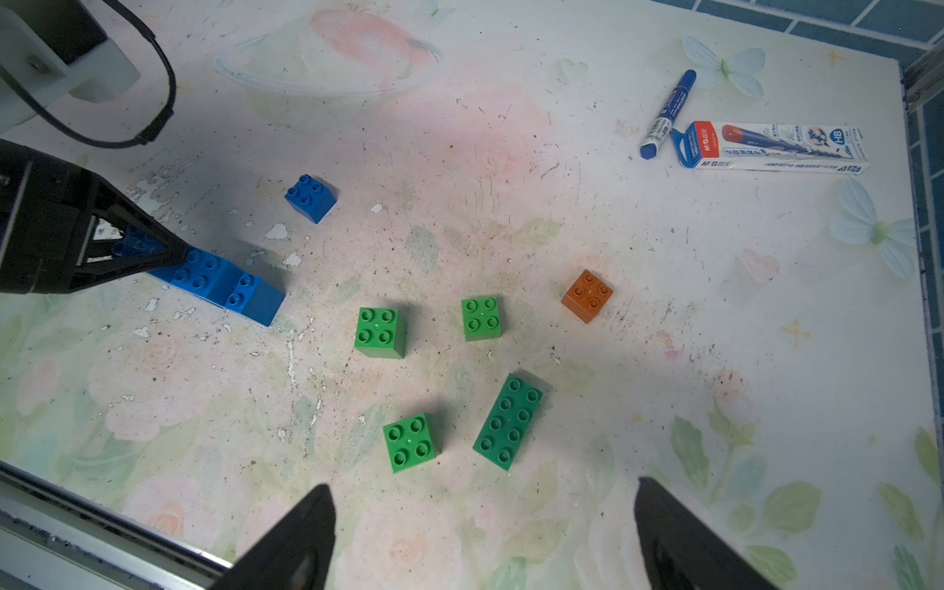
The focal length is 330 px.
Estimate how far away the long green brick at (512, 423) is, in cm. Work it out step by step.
Physical size ≈ 3.2 cm
Opposite edges: (490, 412), (527, 431)
Apparent size = √((527 − 490)² + (431 − 412)²) = 42 px
Distance = focal length × physical size / apparent size = 330 × 3.2 / 42 = 25.1 cm
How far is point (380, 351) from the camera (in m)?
0.274
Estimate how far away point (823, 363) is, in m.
0.297
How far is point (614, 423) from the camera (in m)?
0.281
